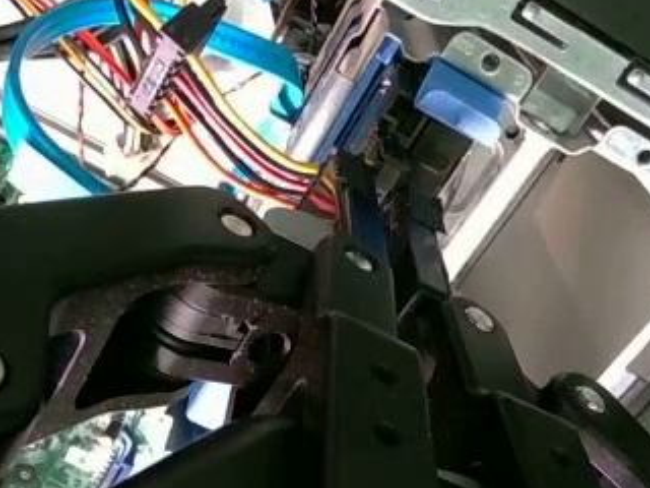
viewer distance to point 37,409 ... 7.0 centimeters
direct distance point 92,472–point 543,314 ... 24.3 centimeters
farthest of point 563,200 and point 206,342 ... Point 563,200
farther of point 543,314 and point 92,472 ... Point 92,472
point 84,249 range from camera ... 9.1 centimeters
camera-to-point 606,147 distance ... 15.8 centimeters
